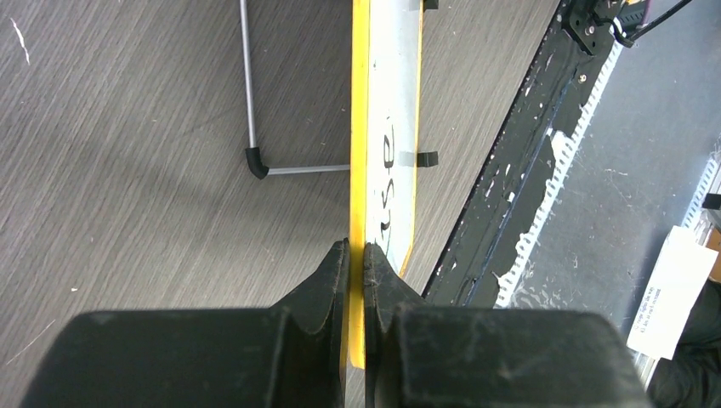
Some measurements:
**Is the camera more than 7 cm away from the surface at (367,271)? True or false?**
True.

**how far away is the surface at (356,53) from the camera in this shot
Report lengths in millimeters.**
127

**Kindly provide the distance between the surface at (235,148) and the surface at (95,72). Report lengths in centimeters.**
9.9

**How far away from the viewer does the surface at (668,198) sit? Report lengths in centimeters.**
60.5

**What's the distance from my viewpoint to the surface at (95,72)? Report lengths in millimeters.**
237

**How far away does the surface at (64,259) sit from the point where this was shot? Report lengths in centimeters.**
24.5

